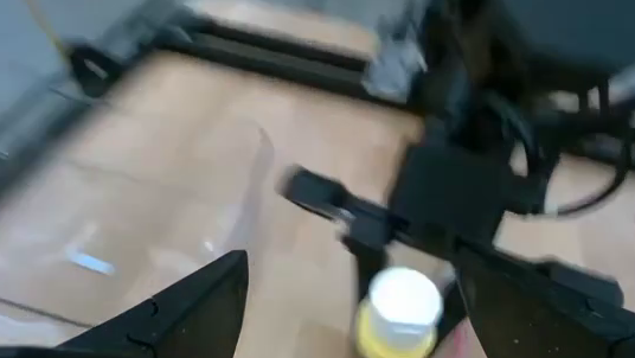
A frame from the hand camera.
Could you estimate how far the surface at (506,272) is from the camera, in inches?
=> Roughly 3 in.
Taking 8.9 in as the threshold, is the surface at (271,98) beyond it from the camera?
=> Yes
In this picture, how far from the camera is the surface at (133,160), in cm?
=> The camera is 39 cm from the surface at (133,160).
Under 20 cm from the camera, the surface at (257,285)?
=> No
